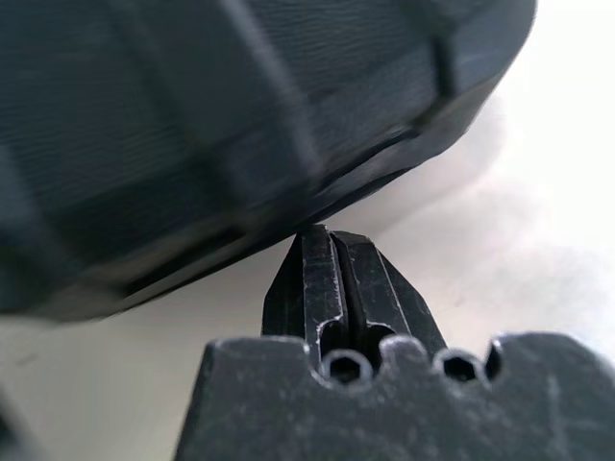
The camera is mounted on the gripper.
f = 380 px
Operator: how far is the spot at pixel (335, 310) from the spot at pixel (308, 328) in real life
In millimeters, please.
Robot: 6 millimeters
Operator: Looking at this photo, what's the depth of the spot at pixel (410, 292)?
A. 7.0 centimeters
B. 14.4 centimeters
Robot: A
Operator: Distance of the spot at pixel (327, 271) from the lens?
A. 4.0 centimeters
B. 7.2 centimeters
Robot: B
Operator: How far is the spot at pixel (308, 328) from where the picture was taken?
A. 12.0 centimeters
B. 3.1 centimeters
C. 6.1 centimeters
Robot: C
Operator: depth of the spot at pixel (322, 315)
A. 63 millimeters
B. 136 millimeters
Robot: A
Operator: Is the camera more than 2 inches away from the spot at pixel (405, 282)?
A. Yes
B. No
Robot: A
